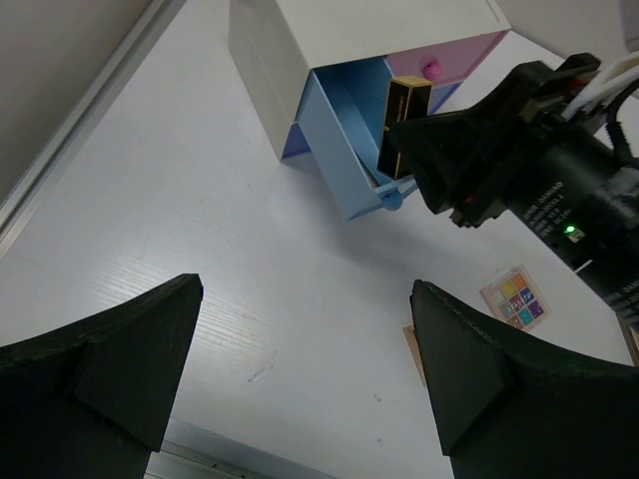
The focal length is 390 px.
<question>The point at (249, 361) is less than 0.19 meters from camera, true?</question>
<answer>nope</answer>
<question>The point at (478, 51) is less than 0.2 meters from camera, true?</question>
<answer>nope</answer>
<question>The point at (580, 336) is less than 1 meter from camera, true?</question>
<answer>yep</answer>
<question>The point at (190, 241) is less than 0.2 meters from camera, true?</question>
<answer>nope</answer>
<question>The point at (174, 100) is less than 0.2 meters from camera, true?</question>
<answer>nope</answer>
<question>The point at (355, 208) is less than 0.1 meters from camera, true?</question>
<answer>nope</answer>
